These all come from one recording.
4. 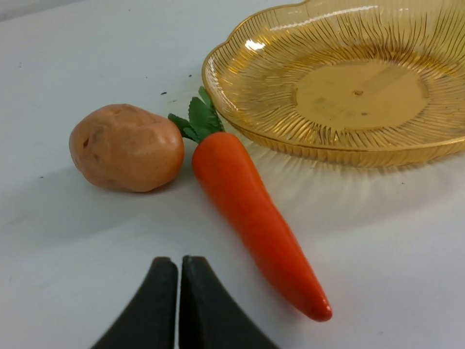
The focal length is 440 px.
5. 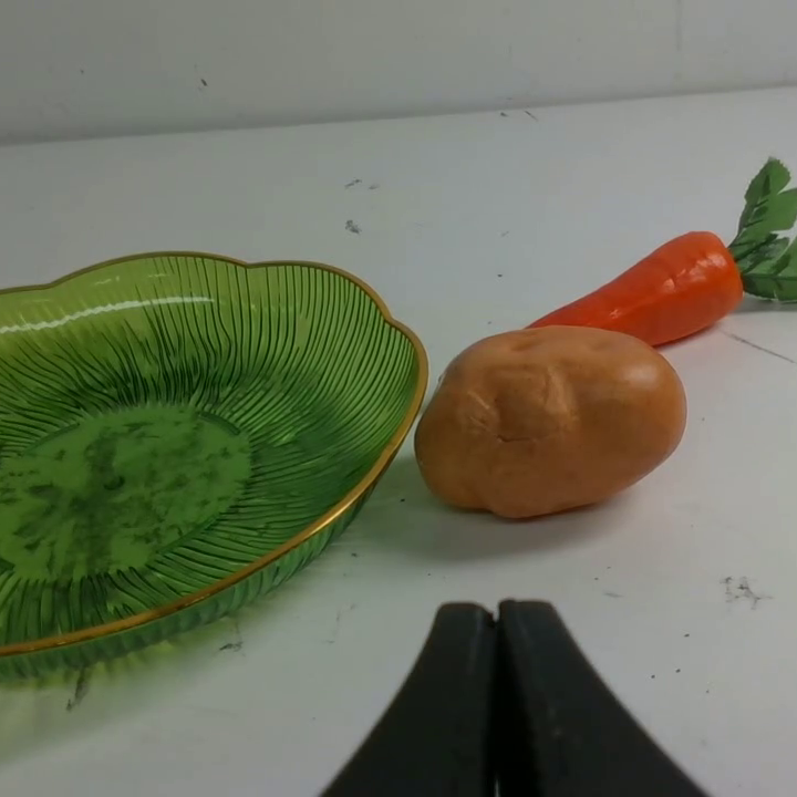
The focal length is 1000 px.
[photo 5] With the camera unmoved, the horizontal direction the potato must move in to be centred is left.
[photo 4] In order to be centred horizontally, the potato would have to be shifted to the right.
